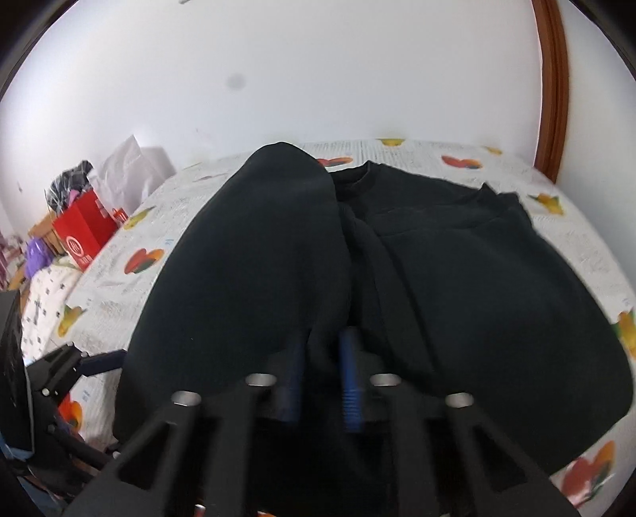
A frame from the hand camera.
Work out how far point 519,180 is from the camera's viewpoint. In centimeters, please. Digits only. 30.0
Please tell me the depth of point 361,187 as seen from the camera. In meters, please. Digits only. 0.268
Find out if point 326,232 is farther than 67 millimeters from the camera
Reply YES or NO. YES.
